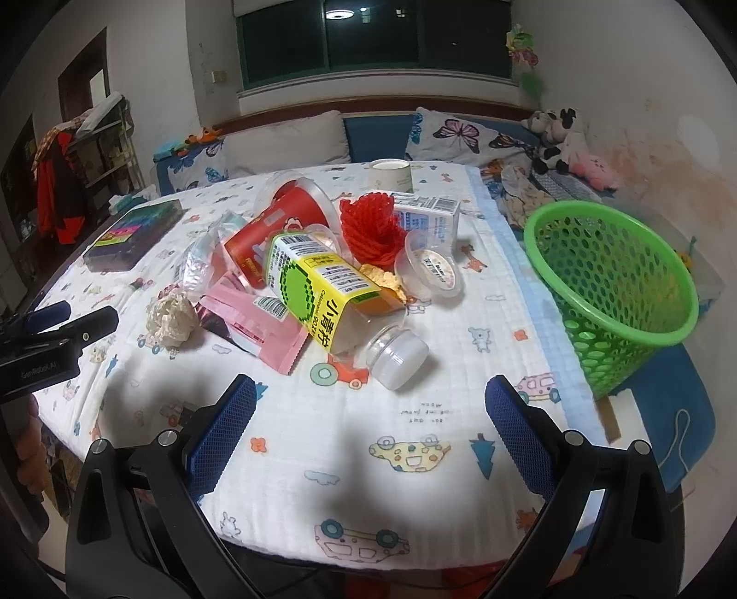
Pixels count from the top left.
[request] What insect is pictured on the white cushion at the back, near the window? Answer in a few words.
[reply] A butterfly
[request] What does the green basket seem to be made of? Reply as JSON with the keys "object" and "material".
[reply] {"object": "green basket", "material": "plastic"}
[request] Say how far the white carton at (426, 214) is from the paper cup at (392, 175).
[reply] 9.0 cm
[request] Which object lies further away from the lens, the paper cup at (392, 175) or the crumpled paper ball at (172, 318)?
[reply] the paper cup
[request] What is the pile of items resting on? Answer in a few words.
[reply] A cloth-covered table
